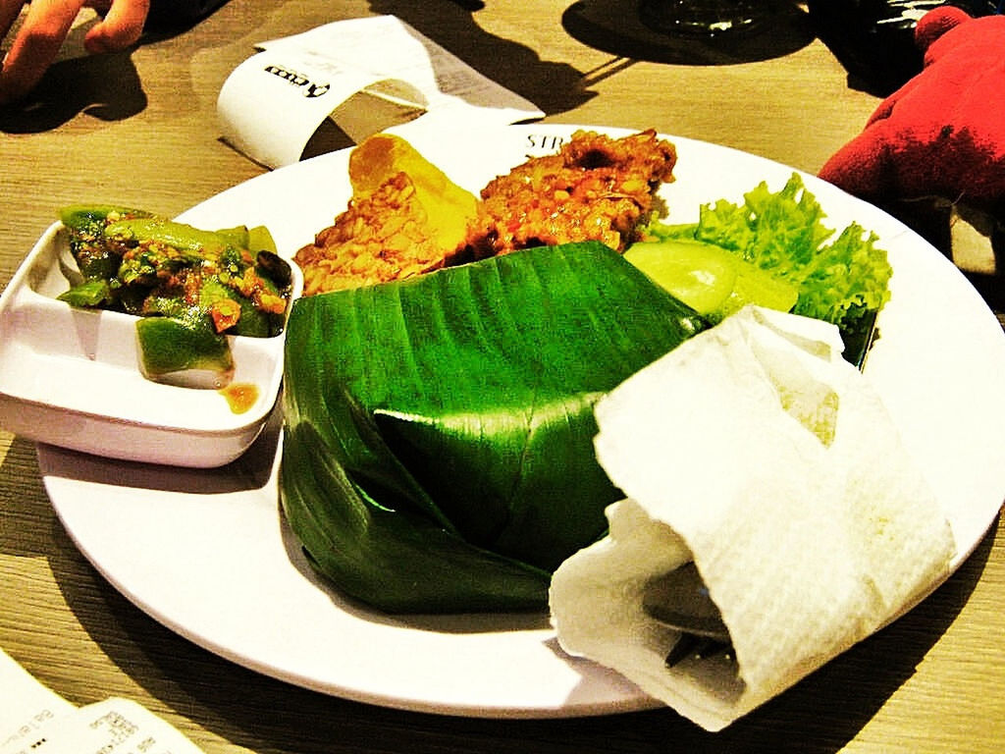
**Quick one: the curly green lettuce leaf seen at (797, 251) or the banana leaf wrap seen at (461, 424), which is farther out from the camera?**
The curly green lettuce leaf.

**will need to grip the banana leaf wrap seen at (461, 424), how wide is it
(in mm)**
Approximately 120 millimeters.

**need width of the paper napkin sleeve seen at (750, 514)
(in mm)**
Approximately 85 millimeters.

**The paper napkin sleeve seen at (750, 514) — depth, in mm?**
Approximately 325 millimeters.

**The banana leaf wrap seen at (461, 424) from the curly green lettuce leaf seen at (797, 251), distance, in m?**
Approximately 0.171 meters.

